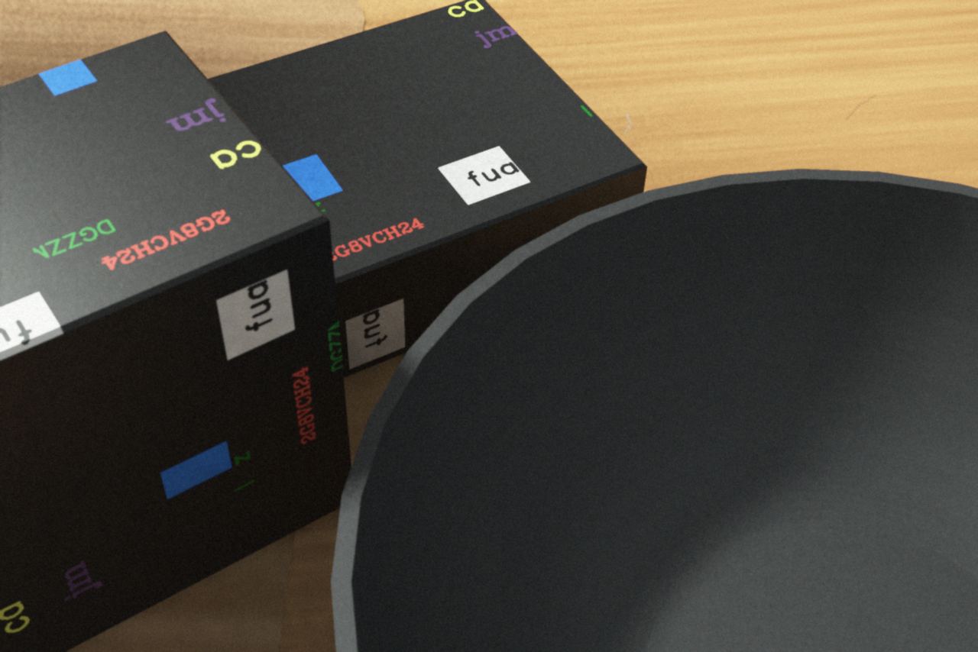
Query: At what distance from the camera does the box at pixel x=429, y=159 appear, in cm?
Result: about 29.0 centimetres
Query: camera to pixel x=840, y=98 longer than camera to pixel x=108, y=146?
Result: yes
Query: Does pixel x=354, y=595 appear deeper in the image than pixel x=532, y=410?
Result: no
